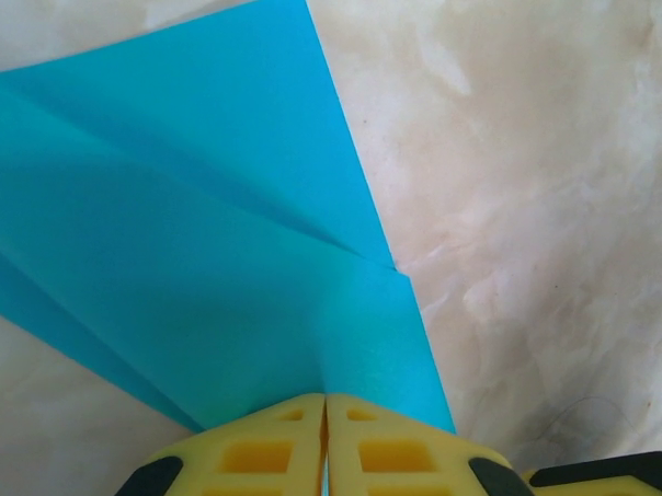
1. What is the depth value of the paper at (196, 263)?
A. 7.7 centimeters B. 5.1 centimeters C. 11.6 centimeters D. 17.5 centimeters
A
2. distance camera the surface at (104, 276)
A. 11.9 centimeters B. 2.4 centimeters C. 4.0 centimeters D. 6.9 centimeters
D
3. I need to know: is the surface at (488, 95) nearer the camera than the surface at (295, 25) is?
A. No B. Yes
A
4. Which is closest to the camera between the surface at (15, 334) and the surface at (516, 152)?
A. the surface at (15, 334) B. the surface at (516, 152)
A
